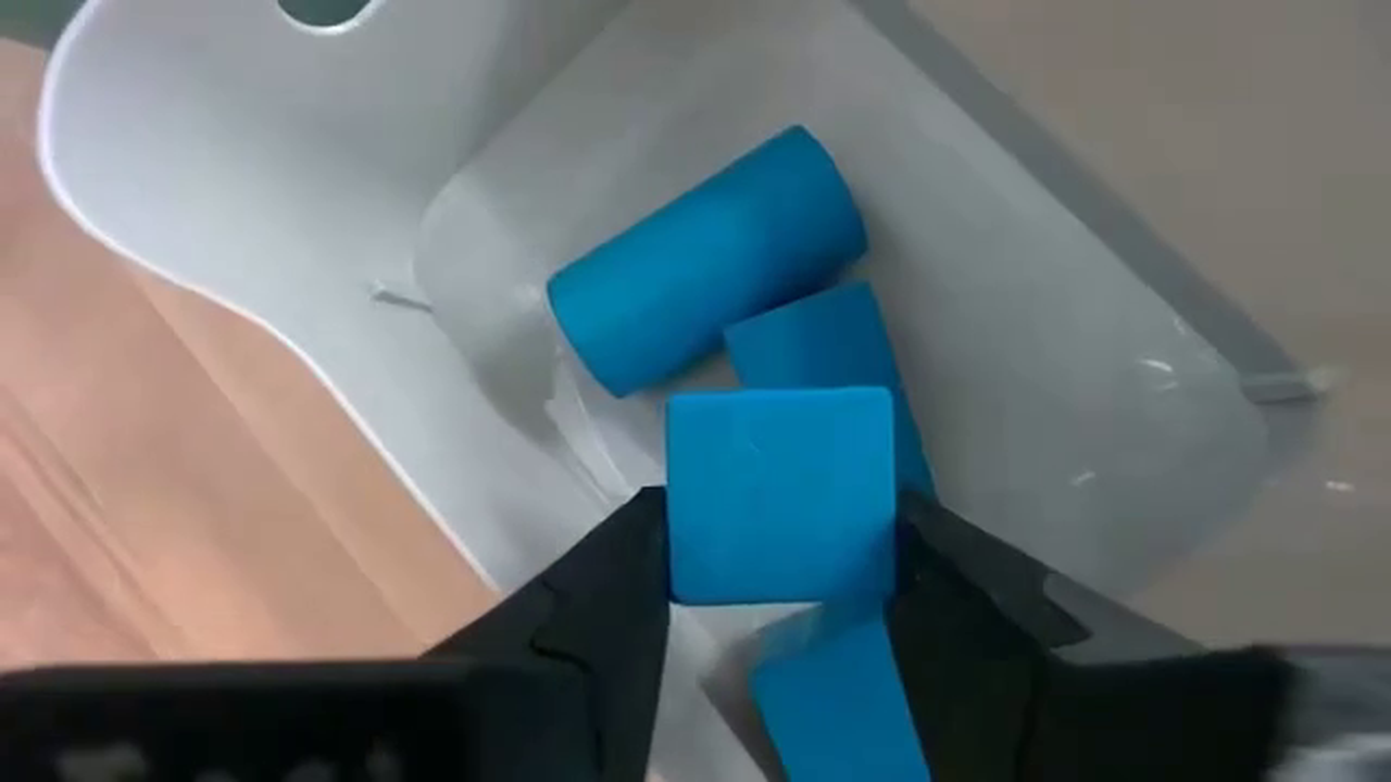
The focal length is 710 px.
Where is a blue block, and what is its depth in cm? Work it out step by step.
Pixel: (779, 455)
Edges: (667, 499), (893, 492)
Size in the image = √((893 − 667)² + (499 − 492)²) = 226 px
True size ≈ 2.8 cm
Distance from the camera = focal length × true size / size in the image = 710 × 2.8 / 226 = 8.8 cm
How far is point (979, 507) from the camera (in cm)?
15.5
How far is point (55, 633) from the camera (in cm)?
18.5
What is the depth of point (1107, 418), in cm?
15.2
